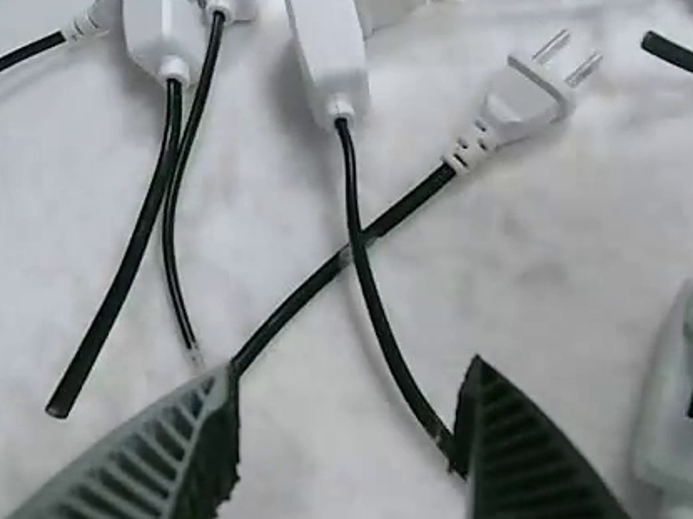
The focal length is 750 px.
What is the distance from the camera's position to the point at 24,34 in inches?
11.64

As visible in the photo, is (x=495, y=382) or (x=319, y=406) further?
(x=319, y=406)

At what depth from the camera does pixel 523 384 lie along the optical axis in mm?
202

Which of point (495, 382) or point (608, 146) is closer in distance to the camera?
point (495, 382)

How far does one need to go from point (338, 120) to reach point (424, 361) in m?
0.07

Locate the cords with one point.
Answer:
[146, 222]

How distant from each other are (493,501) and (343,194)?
5.78 inches

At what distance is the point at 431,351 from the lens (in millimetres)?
210

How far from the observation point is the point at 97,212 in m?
0.25

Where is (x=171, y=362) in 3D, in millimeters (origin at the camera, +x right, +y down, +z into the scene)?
(-53, 32, 227)

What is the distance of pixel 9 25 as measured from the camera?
29.9cm

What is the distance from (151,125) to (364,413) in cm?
12.8

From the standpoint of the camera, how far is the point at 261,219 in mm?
238

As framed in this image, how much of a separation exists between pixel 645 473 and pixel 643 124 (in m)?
0.10

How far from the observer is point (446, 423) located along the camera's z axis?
0.20 m

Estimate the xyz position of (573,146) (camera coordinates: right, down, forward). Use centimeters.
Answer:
(6.5, -3.3, 22.2)

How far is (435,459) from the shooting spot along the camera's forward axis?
0.20 metres

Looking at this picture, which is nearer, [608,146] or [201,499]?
[201,499]
